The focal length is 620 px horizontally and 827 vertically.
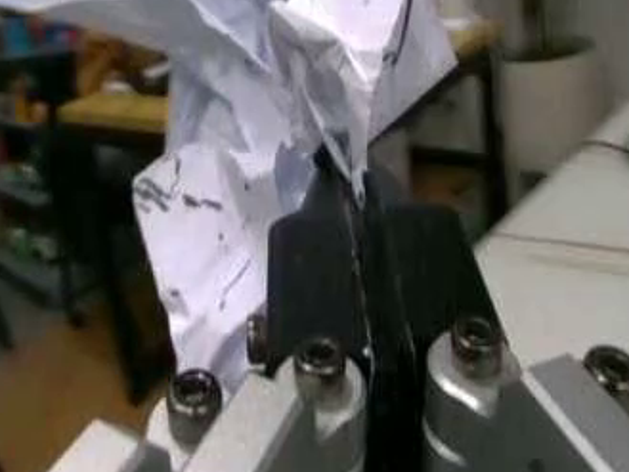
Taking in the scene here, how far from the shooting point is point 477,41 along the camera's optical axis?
1508 mm

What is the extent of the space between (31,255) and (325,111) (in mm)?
2933

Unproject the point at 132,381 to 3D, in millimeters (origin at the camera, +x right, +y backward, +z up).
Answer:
(-558, -1902, -333)

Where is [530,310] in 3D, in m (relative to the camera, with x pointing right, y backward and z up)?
(0.174, -0.508, -0.044)

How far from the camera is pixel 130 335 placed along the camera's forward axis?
187.9cm

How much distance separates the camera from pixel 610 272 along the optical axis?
0.530 metres

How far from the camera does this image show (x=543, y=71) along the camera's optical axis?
2.152 metres

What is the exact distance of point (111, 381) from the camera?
203.9cm

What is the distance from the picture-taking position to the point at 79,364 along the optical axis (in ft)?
7.069

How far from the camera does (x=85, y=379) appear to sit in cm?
207.7

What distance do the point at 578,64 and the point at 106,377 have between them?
1.806m

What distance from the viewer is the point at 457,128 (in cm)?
289.1

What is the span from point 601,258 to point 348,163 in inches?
18.85

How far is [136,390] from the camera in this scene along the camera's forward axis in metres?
1.916

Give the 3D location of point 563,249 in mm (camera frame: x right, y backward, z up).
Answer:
(227, -574, -8)
